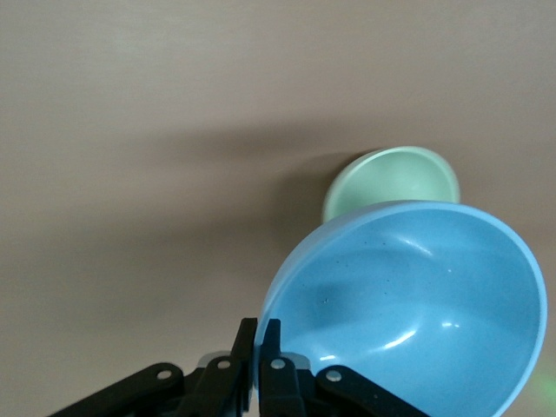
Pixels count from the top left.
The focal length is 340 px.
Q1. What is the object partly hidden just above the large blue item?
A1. It is a small pale green bowl.

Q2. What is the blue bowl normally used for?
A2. Holding or serving food

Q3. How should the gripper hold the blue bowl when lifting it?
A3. Firmly by its rim

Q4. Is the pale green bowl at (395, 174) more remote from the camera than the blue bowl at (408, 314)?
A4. yep

